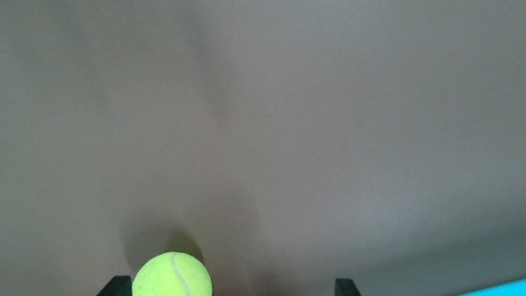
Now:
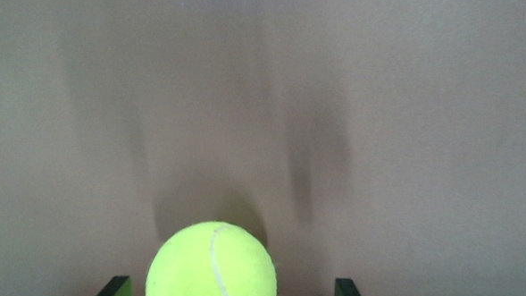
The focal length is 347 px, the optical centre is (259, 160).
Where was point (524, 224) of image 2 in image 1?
[338, 220]
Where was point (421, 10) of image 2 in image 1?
[256, 120]
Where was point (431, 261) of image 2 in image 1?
[297, 252]
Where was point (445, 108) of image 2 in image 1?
[282, 169]
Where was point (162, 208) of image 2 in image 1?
[133, 259]
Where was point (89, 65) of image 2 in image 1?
[64, 182]
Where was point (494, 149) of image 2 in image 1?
[313, 185]
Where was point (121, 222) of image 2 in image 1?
[108, 274]
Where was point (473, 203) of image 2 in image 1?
[310, 216]
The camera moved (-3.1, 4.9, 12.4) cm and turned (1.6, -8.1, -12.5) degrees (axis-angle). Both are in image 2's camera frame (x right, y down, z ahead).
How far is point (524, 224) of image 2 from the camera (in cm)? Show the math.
Same point in image 1: (338, 220)
Lens distortion: small
Without the rotation = (338, 220) rotated by (-1.6, 8.1, 12.5) degrees = (375, 255)
Parallax in x = 375 - 524 = -149 px
Pixels from centre = 375 - 259 = 116 px
Depth = (focal length * move right - pixels from centre * move ahead) / parallax = (347 * (-3.1) - 116 * 12.4) / (-149) = (-1075.7 - 1438.4) / (-149) = -2514.1 / (-149) = 16.9 cm
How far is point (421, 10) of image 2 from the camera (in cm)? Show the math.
Same point in image 1: (256, 120)
Lens distortion: small
Without the rotation = (256, 120) rotated by (-1.6, 8.1, 12.5) degrees = (313, 135)
Parallax in y = 135 - 10 = 125 px
Pixels from centre = 135 - 160 = -25 px
Depth = (focal length * move down - pixels from centre * move ahead) / parallax = (347 * 4.9 - (-25) * 12.4) / 125 = (1700.3 - (-310)) / 125 = 2010.3 / 125 = 16.1 cm
